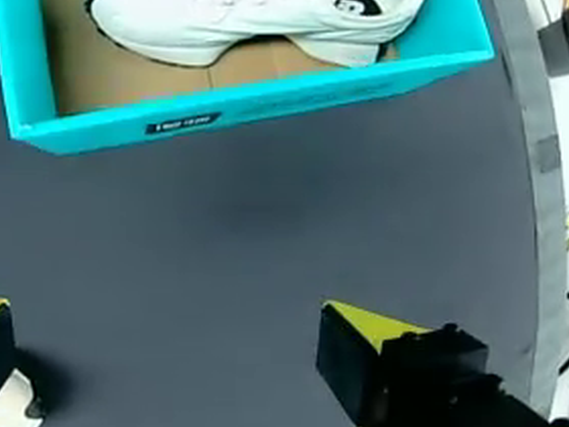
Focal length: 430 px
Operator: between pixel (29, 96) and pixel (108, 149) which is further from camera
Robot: Pixel (108, 149)
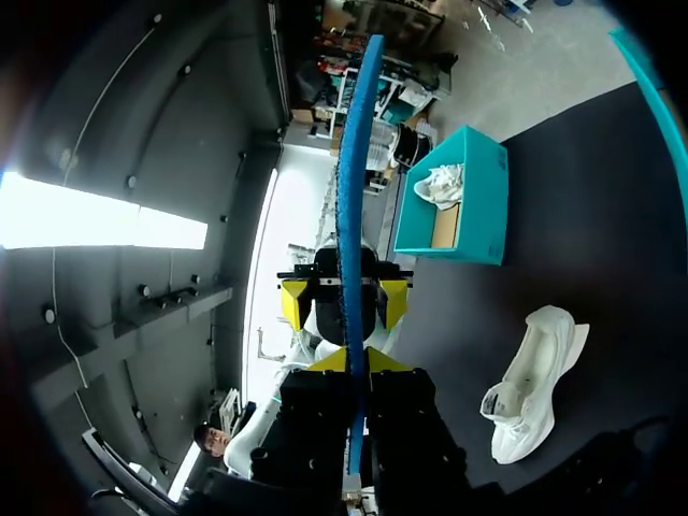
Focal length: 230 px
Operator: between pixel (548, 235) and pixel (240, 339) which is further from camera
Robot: Pixel (240, 339)
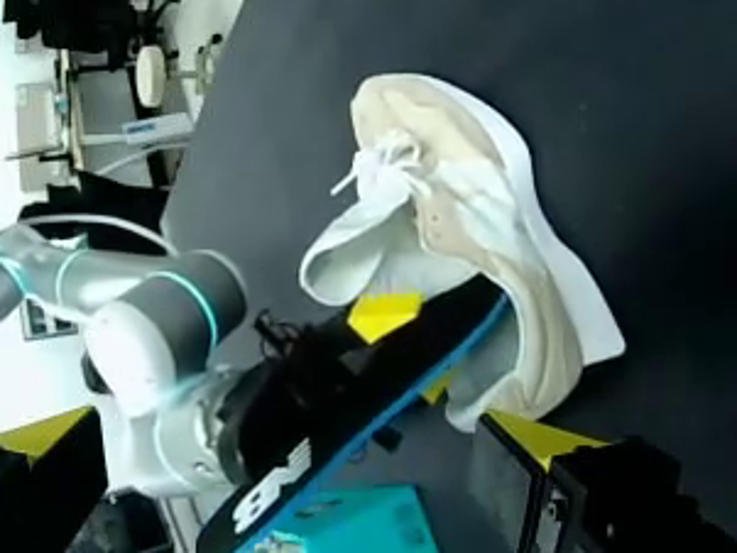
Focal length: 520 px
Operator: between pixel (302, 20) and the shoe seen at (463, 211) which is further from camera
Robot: Pixel (302, 20)
